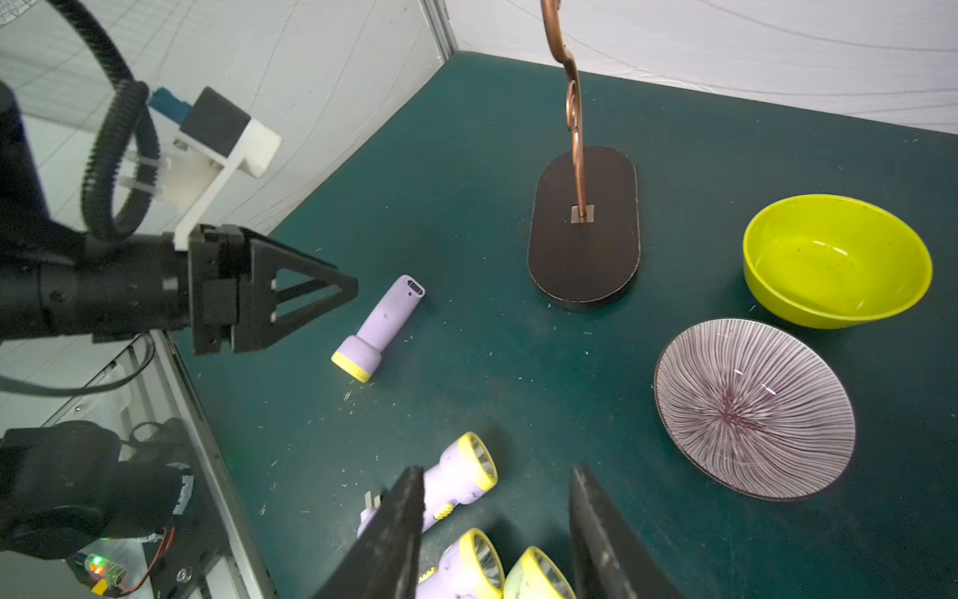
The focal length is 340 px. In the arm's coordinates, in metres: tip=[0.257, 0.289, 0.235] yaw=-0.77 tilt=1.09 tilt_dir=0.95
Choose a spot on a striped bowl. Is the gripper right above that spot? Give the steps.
Striped bowl: at (752, 411)
Spot straight below the gripper: (567, 521)
Offset right in the image: about 0.152 m
Offset up in the image: about 0.067 m
Image right, in the arm's axes = (cos(yaw), sin(yaw)) = (cos(-0.77), sin(-0.77)) = (0.718, -0.696)
Image up, in the arm's axes = (-sin(yaw), cos(yaw)) = (0.696, 0.718)
Move = offset right * image right + offset up * image up = 0.152 * (0.718, -0.696) + 0.067 * (0.696, 0.718) = (0.156, -0.058) m
New position = tip + move = (0.257, 0.289) + (0.156, -0.058) = (0.413, 0.231) m
Distance to move = sqrt(0.156^2 + (-0.058)^2) = 0.166 m
Lined up (within 0.02 m)? 0.166 >= 0.02, so no
